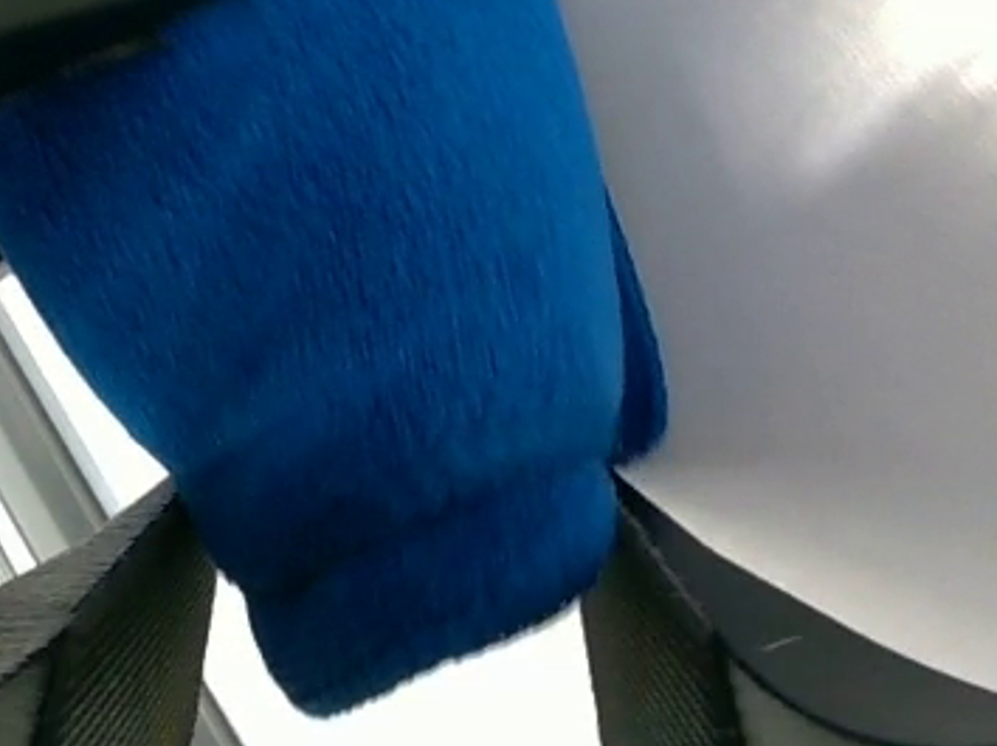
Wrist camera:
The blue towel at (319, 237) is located 4.7 cm from the end effector's fingertips.
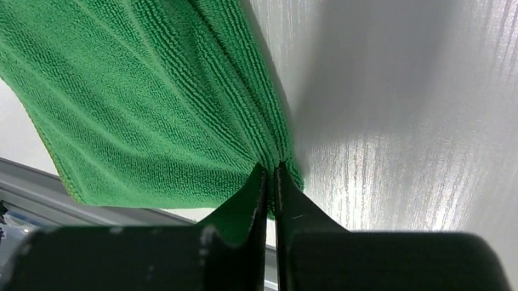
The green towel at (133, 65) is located 7.2 cm from the end effector's fingertips.
